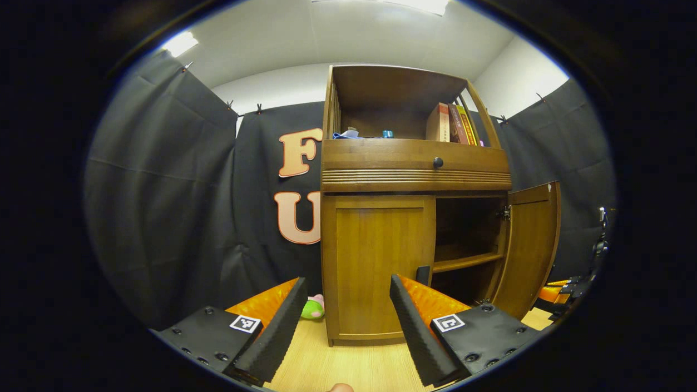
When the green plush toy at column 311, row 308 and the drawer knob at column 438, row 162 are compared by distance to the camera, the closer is the drawer knob.
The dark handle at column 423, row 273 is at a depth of 382 mm.
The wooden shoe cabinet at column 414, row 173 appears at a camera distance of 418 mm.
